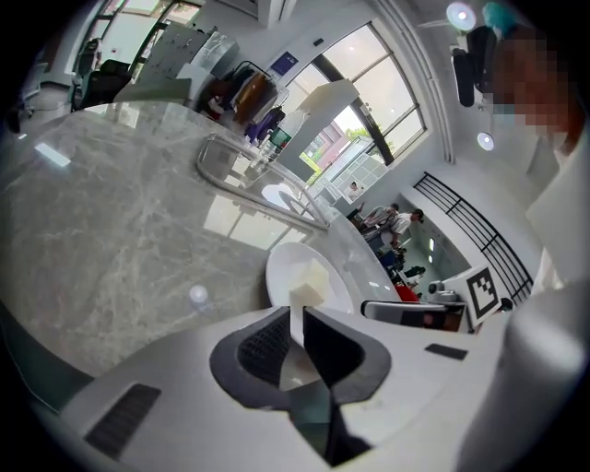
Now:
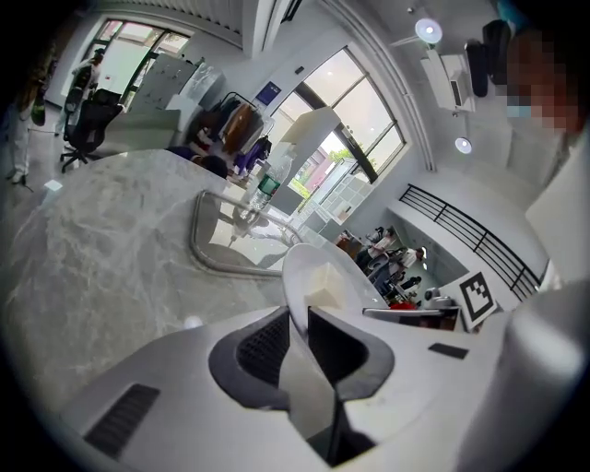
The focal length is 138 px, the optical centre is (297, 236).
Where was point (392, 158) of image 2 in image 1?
[410, 142]
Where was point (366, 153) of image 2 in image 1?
[384, 134]
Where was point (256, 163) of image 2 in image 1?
[268, 134]
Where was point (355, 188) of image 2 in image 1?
[369, 168]
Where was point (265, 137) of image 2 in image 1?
[279, 108]
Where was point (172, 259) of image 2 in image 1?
[174, 170]
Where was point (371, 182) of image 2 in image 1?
[387, 164]
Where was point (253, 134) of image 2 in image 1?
[266, 103]
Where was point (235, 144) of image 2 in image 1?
[247, 113]
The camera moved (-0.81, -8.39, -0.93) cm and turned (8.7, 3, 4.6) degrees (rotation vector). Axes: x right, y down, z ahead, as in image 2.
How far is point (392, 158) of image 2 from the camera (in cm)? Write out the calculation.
Same point in image 1: (410, 142)
Lens distortion: too large to triangulate
Depth ≈ 374.9 cm
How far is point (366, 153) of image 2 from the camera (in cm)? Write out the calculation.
Same point in image 1: (384, 134)
Lens distortion: too large to triangulate
Depth ≈ 353.3 cm
